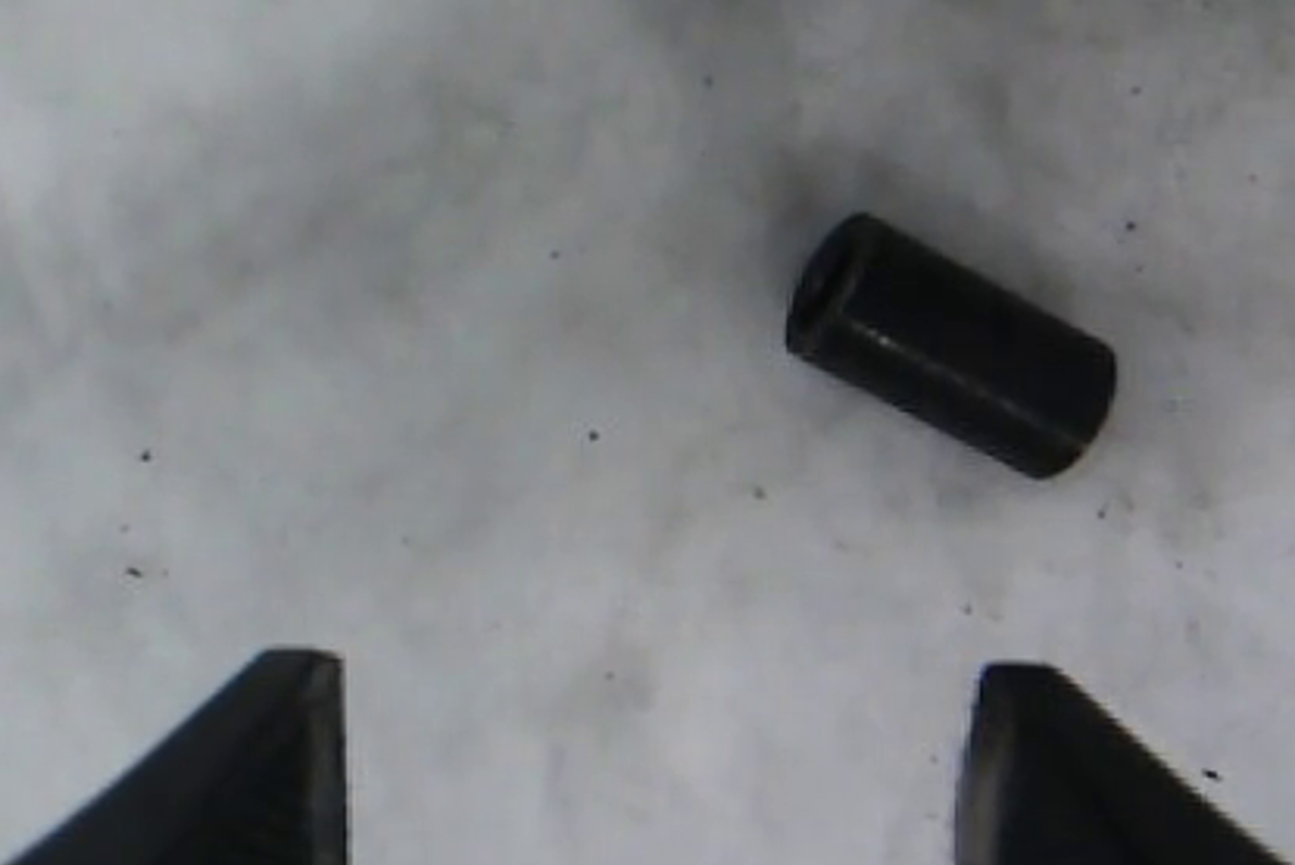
Q: From the image, estimate how long the black sleeve near x=953, y=338 really is. Roughly is fine. Tell me briefly.
A: Around 36 millimetres, longest side.
Q: How far off is the black sleeve near x=953, y=338 from whoever took this picture? Roughly is fine. Tell me briefly.
A: Estimated at 161 millimetres.
Q: Judging by the image, how wide do you think the black sleeve near x=953, y=338 is? Roughly is fine. Tell me briefly.
A: Looks like 16 millimetres.
